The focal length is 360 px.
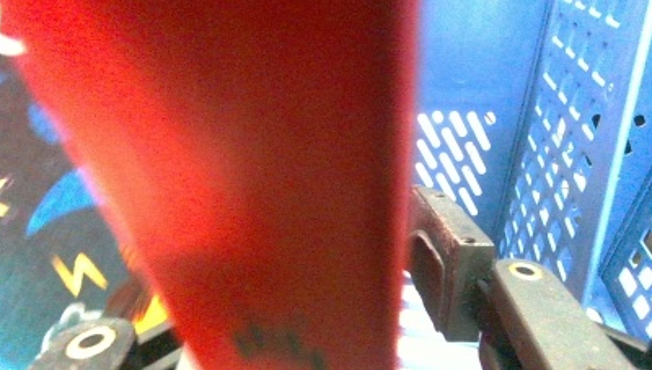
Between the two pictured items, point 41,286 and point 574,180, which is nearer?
point 41,286

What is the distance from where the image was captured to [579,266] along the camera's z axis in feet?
0.427

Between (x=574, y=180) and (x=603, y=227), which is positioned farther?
(x=574, y=180)

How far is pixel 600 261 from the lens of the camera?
27.0 cm

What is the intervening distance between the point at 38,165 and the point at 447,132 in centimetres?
21.9

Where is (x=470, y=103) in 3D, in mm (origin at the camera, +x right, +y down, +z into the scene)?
(92, -52, 226)

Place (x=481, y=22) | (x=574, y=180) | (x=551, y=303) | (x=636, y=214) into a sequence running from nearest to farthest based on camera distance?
1. (x=551, y=303)
2. (x=574, y=180)
3. (x=481, y=22)
4. (x=636, y=214)

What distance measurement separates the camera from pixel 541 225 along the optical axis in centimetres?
17.5

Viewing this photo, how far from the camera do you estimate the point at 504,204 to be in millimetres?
256

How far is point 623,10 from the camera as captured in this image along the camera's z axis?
0.377 ft

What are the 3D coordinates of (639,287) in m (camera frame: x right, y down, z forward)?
(0.203, 0.067, 0.227)

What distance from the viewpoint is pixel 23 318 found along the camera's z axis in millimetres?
90

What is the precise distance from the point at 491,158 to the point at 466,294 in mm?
194

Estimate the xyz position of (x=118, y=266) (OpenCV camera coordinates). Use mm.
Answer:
(-69, 27, 116)

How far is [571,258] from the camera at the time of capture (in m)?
0.138

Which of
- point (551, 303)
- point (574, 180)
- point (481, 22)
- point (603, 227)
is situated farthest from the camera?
point (481, 22)

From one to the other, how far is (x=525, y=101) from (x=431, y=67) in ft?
0.198

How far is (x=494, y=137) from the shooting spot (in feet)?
0.770

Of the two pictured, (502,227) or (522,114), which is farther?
(502,227)

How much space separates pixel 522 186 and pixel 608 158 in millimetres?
105

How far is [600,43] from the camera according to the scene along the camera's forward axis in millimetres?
128

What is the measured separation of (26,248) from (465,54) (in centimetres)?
22.1

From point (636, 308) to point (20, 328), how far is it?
0.316 meters
